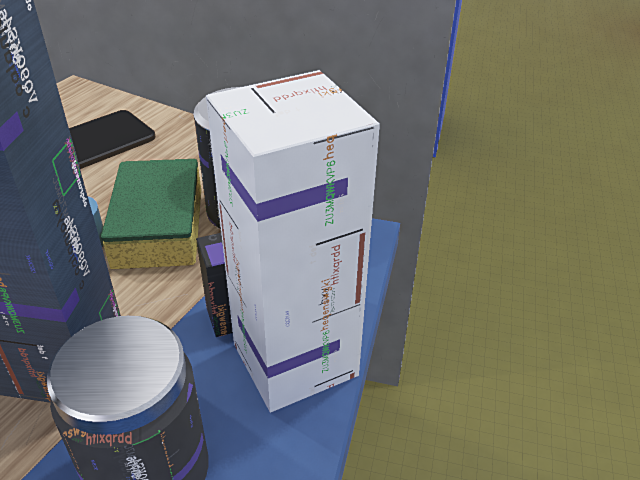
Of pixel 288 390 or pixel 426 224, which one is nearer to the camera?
pixel 288 390

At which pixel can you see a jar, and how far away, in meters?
(128, 403), 0.308 meters

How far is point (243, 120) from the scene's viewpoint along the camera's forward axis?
32.2cm

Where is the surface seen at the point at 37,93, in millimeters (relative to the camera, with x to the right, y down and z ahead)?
(-140, -73, 319)

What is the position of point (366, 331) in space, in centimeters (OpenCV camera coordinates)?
(3.5, 6.9, 48.7)

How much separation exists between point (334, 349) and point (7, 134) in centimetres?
23.2

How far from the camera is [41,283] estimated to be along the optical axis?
35.4cm

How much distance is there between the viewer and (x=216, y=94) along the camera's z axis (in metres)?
0.342

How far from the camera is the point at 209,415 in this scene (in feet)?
1.407

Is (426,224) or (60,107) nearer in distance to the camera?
(60,107)

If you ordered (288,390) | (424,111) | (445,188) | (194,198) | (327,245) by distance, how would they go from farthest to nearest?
(445,188) → (424,111) → (194,198) → (288,390) → (327,245)

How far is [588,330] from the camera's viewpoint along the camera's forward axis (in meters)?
1.369

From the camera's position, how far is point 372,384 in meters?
1.256

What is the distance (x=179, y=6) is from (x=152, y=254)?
464 millimetres

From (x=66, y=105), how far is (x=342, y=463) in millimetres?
542

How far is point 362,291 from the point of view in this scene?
398 mm

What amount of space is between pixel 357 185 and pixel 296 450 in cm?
18.1

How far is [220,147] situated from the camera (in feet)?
1.135
